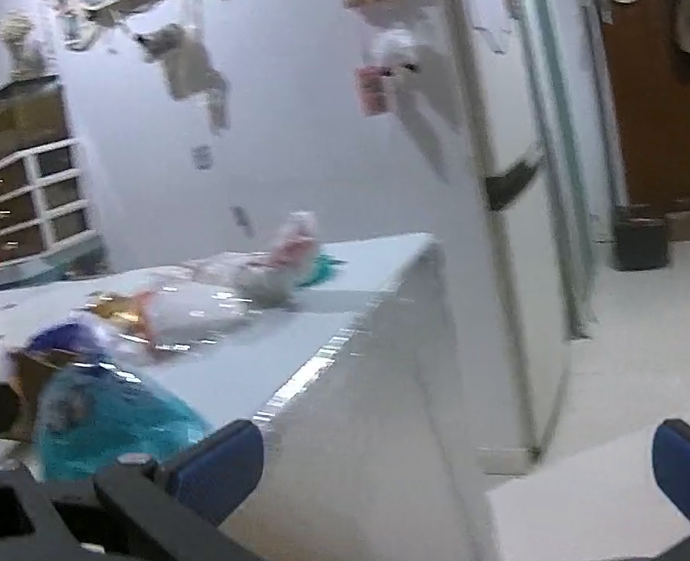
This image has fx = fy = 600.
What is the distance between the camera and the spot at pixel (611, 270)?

2.42 meters

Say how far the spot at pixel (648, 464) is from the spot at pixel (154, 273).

1.13 meters

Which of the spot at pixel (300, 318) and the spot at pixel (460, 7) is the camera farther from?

the spot at pixel (460, 7)

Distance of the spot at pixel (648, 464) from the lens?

1.22 meters

